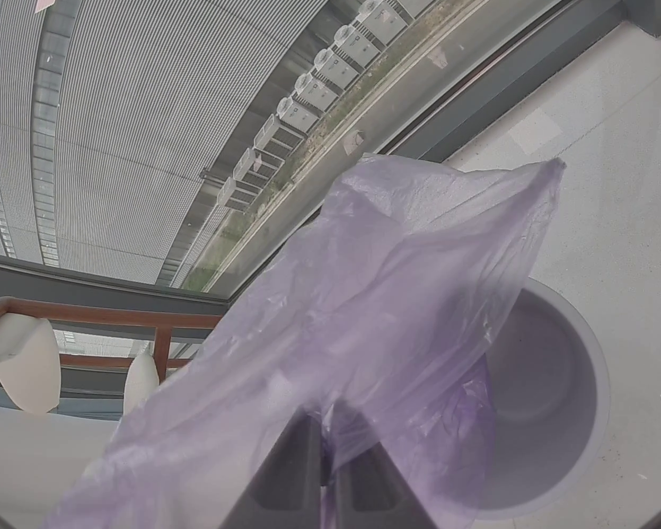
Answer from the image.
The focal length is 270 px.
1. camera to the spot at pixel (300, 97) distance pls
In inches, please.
17.1
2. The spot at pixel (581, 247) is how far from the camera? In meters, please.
0.321
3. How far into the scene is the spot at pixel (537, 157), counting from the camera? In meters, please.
0.388
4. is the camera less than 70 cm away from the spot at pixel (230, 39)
yes
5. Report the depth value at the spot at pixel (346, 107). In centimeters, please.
46.0
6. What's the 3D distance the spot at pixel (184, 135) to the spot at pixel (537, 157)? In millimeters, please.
635
